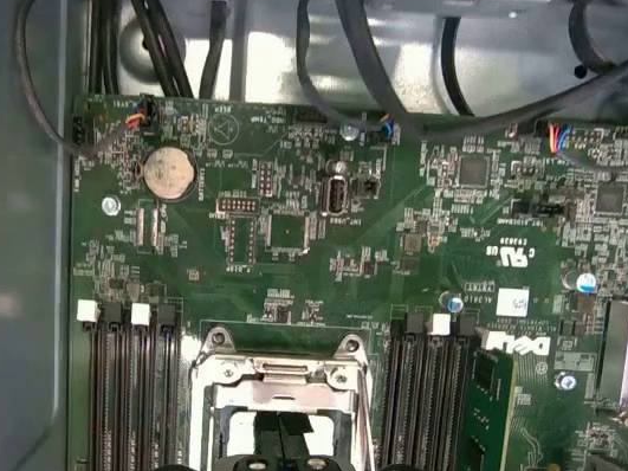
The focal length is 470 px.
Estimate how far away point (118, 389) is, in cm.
19.7
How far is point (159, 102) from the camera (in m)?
0.19
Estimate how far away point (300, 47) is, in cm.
20.0
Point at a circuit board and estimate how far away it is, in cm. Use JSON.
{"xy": [274, 223], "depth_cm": 19.3}
